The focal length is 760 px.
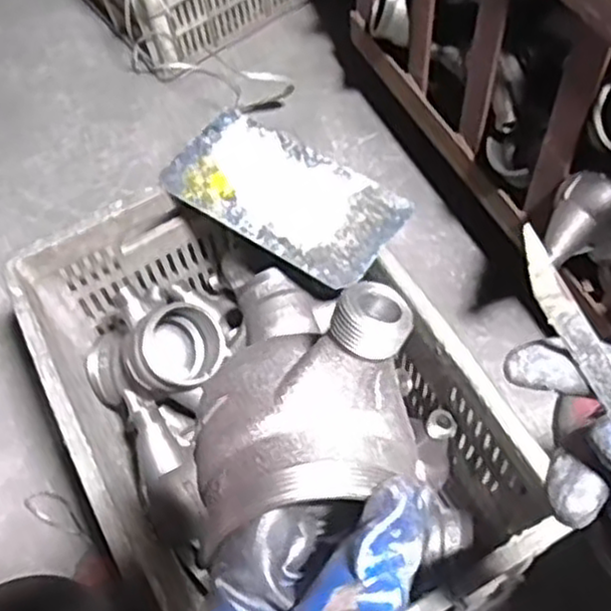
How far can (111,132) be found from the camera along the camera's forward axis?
1.17m

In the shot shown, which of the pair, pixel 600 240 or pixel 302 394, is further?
pixel 600 240

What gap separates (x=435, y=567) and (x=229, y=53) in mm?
865

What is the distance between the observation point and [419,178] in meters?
1.08

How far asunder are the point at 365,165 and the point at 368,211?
1.332ft

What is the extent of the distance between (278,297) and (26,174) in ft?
1.99

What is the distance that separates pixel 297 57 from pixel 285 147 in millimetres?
511

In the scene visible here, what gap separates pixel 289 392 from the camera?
10.10 inches

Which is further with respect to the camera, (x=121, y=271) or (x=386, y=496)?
(x=121, y=271)

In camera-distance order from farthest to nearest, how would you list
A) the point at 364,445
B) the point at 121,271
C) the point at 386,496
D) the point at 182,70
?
the point at 182,70
the point at 121,271
the point at 364,445
the point at 386,496

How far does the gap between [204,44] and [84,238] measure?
1.921 feet

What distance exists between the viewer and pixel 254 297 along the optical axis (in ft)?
2.38

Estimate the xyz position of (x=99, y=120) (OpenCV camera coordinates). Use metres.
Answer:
(-0.321, -0.290, 1.184)

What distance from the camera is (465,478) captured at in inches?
29.49

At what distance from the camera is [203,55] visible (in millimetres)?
1209

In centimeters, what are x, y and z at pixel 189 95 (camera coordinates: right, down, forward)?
(-18.2, -32.9, 119.0)

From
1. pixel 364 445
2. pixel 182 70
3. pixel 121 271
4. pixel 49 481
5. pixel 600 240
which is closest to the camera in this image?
pixel 364 445

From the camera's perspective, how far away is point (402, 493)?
22.9 cm

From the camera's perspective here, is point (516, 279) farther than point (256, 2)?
No

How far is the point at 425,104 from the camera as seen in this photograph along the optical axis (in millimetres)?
957

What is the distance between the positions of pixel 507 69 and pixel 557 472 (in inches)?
24.99

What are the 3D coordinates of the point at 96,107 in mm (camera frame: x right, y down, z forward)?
(-329, -313, 1197)

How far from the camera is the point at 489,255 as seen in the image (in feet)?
3.28
